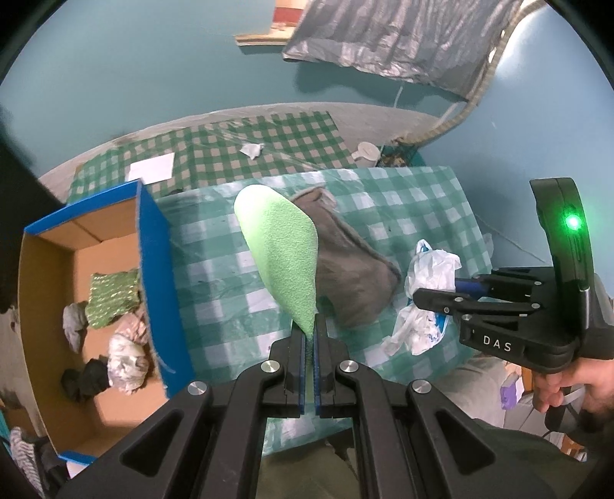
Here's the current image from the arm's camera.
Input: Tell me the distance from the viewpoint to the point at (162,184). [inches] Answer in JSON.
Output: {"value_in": 26.1}
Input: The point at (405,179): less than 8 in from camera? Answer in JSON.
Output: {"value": false}
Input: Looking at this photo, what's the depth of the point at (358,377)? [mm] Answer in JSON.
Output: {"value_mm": 72}
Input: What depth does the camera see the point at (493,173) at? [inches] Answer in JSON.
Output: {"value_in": 32.4}
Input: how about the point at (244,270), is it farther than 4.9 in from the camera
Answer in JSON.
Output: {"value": true}
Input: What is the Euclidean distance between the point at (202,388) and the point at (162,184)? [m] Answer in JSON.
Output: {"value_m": 0.809}
